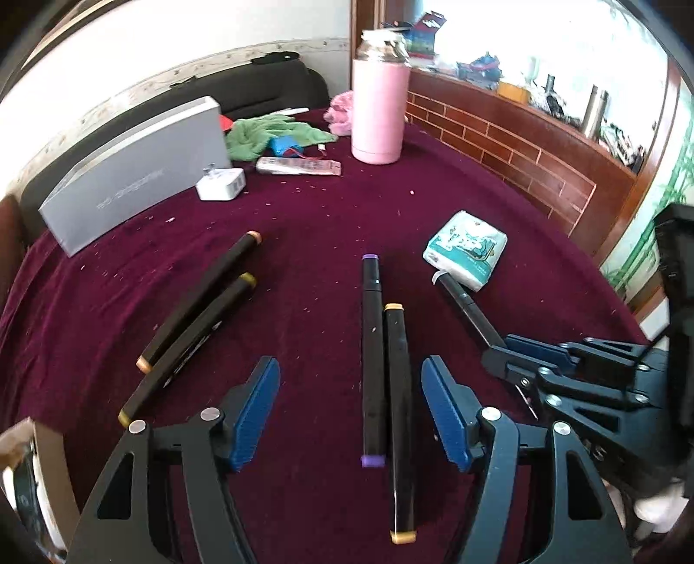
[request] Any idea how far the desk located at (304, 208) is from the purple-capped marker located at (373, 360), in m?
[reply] 0.175m
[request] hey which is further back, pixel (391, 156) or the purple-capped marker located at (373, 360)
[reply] pixel (391, 156)
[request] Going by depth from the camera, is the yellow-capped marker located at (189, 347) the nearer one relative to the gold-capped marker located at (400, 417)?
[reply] no
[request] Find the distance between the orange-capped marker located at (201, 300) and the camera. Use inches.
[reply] 6.9in
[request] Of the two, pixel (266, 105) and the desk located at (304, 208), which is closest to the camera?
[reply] the desk located at (304, 208)
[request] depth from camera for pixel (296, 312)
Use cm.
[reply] 18.4cm
